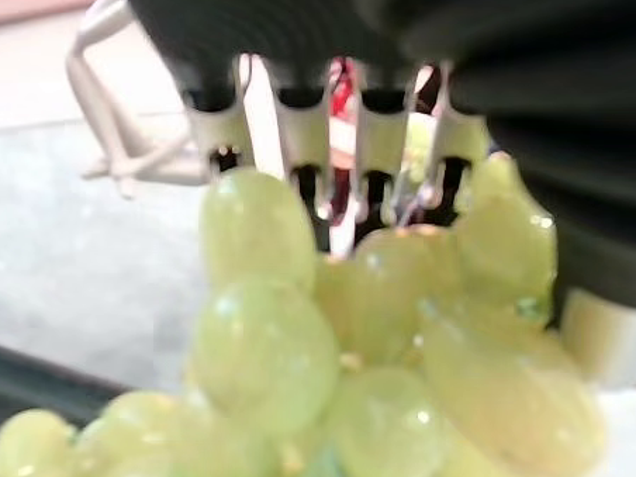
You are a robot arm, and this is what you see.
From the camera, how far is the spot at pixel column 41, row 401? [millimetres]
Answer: The camera is 192 mm from the spot at pixel column 41, row 401.
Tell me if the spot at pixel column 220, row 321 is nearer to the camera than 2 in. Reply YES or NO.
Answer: NO.
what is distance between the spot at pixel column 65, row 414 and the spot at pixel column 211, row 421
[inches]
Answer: About 6 in.
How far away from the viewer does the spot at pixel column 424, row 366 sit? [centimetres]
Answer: I'd estimate 8 cm.
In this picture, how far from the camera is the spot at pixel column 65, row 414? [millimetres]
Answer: 188 mm from the camera.
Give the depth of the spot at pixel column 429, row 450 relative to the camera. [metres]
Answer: The depth is 0.07 m.
